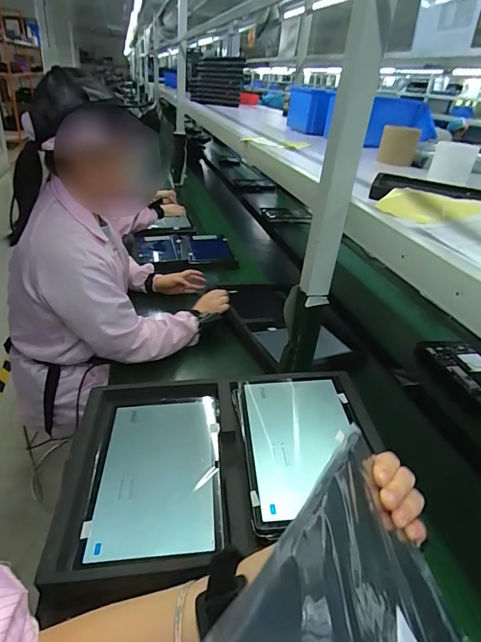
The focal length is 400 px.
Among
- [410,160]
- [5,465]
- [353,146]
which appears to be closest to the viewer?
[353,146]

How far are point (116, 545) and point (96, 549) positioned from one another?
0.021 meters

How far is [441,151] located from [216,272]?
853 millimetres

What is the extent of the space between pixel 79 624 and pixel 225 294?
0.932m

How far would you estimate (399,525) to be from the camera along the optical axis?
269mm

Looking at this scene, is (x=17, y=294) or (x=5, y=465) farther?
(x=5, y=465)

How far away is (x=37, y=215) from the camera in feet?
2.935

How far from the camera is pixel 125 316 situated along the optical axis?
0.914m

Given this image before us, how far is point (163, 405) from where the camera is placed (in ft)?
2.119

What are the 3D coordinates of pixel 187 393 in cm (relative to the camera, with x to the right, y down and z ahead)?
(-8.8, 12.0, 66.0)

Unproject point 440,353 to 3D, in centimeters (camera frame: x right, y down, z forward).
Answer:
(57.4, 9.3, 114.4)

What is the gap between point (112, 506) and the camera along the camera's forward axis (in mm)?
503

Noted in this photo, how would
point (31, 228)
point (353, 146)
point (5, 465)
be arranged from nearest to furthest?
point (353, 146) < point (31, 228) < point (5, 465)

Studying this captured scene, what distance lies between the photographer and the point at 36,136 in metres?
0.918

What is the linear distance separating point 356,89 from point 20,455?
194.7 centimetres

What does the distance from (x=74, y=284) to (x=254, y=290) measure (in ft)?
2.034

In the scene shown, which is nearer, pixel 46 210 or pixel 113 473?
pixel 113 473

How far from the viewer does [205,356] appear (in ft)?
3.591

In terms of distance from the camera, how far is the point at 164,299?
132.1 centimetres

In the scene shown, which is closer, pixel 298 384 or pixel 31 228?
pixel 298 384

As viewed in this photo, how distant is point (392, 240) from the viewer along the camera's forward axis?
52.6 centimetres

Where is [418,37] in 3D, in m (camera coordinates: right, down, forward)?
(0.804, -1.280, 1.801)

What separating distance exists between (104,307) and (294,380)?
455 mm
